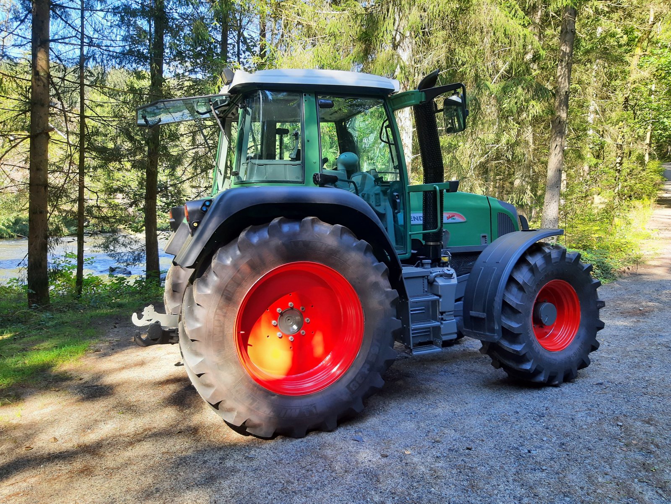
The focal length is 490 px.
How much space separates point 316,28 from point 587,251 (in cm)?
680

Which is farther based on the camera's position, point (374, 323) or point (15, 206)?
point (15, 206)

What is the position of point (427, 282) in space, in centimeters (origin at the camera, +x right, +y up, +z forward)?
(73, -24, 388)

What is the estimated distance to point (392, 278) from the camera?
3.61 meters

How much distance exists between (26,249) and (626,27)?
870 inches

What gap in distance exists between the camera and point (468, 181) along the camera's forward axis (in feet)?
40.0

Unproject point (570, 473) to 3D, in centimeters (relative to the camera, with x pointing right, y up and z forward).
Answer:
(121, -114, 253)

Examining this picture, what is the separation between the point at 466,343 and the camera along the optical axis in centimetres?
532

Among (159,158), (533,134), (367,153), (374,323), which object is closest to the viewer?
(374,323)

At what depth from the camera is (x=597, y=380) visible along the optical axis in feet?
12.8

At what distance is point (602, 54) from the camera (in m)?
10.6

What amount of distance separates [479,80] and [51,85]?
24.1ft

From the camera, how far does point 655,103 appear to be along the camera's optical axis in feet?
55.0

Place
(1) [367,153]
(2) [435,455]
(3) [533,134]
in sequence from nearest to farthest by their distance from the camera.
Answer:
(2) [435,455] → (1) [367,153] → (3) [533,134]

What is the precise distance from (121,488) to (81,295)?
758 centimetres

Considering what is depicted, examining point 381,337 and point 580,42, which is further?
point 580,42

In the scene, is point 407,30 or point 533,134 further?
point 533,134

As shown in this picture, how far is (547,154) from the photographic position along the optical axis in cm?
1430

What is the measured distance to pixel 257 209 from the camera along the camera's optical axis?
3148mm

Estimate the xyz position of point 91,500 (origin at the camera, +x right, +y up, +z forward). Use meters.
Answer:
(-1.15, -1.17, 2.32)

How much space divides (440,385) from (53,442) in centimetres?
271

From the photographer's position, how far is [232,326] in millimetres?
2965

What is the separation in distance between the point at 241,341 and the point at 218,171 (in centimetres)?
159
